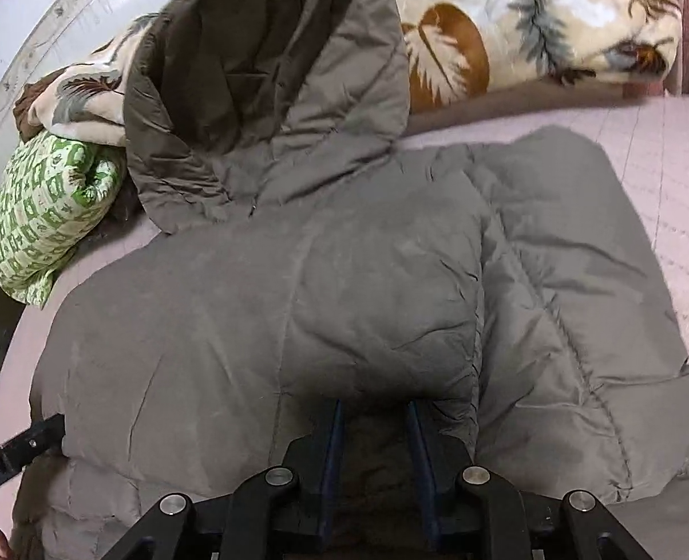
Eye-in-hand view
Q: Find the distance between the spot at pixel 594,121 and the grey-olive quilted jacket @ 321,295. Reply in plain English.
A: About 349mm.
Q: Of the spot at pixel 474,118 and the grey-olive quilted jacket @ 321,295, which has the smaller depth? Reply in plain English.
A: Going with the grey-olive quilted jacket @ 321,295.
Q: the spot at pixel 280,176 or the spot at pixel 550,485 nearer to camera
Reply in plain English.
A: Pretty sure it's the spot at pixel 550,485.
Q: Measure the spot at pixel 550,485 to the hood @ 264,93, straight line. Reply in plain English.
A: About 367mm, straight-line.
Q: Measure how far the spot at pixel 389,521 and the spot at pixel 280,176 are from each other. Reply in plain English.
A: 253mm
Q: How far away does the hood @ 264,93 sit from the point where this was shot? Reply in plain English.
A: Approximately 310mm.
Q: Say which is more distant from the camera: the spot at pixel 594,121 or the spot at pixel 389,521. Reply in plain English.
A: Looks like the spot at pixel 594,121.
